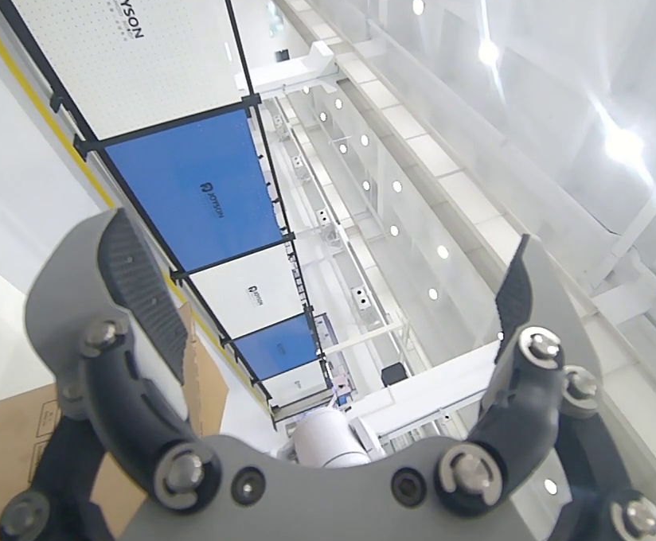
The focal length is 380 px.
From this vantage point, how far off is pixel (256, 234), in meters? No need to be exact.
Around 3.40m.
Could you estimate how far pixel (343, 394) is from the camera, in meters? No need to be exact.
Approximately 7.25m.
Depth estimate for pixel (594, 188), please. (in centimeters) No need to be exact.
The camera is 576cm from pixel (594, 188).
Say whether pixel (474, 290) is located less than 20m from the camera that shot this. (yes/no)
yes
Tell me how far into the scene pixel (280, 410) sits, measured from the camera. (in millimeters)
I'd say 6501mm.
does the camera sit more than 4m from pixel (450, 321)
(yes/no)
yes
